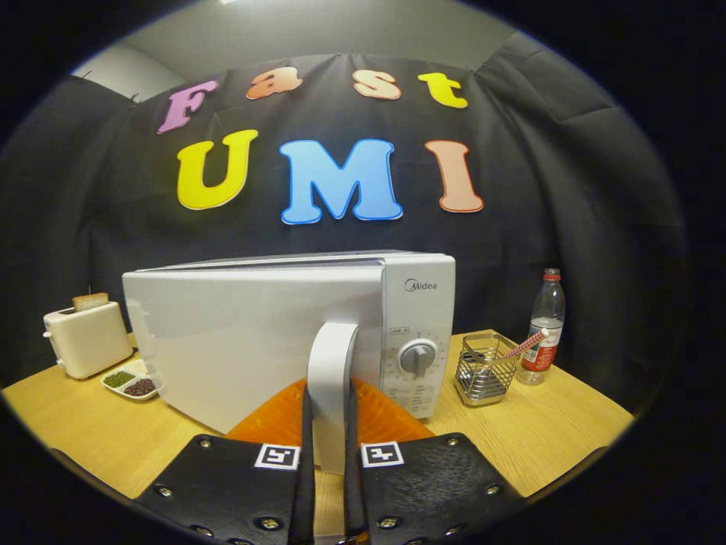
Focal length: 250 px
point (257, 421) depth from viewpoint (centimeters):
8.0
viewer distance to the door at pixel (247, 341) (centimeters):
14.1
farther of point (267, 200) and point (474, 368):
point (267, 200)
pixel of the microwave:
(293, 333)
